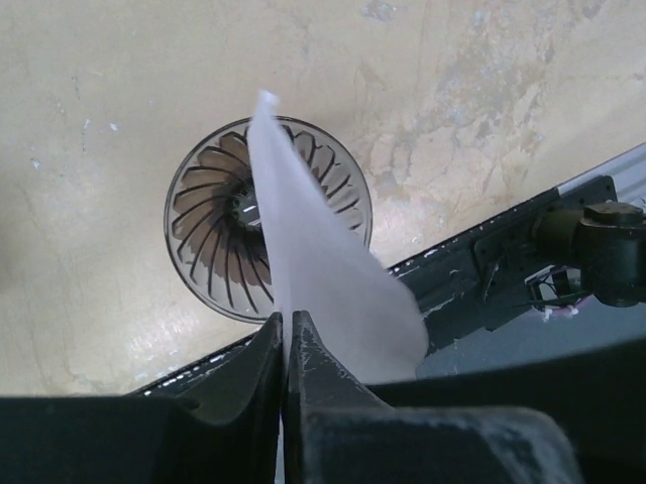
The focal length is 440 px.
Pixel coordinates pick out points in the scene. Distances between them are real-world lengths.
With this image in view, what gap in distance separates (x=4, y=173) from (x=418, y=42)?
40.0 cm

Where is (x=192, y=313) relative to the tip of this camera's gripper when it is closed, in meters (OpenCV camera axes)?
(-0.117, 0.043, 0.273)

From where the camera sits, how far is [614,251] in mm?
385

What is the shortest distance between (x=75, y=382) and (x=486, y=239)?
0.447 m

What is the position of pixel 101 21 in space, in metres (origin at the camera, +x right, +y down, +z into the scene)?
(-0.186, -0.185, 0.359)

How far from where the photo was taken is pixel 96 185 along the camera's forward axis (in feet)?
1.241

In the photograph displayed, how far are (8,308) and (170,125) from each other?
216 millimetres

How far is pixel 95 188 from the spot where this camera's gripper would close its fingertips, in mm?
308

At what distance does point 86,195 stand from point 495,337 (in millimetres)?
462

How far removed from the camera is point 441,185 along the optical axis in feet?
1.547

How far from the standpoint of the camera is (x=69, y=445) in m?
0.031

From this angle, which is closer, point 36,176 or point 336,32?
point 36,176

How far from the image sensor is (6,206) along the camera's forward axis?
36.1 centimetres

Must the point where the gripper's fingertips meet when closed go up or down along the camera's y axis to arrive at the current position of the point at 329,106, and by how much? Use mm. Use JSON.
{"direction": "up", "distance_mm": 159}

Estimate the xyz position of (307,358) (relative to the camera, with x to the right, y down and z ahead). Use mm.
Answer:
(-4, 27, 100)

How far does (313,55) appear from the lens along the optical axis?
41.2 centimetres

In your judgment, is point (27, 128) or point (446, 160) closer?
point (27, 128)

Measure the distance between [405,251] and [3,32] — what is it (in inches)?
16.16

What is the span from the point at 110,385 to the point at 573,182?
55.5 centimetres

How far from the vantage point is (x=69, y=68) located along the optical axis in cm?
35.8

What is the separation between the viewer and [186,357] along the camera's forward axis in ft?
1.397

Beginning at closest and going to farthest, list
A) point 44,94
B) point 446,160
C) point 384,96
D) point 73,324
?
point 44,94
point 73,324
point 384,96
point 446,160

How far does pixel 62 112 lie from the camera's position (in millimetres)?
362

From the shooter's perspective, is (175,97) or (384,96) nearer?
(175,97)

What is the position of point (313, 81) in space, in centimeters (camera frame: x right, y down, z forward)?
(-0.9, -15.4, 41.6)

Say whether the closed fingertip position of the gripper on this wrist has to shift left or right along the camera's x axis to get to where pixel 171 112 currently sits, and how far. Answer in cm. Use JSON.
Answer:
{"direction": "left", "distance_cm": 12.6}

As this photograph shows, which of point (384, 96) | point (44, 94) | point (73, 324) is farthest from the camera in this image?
point (384, 96)
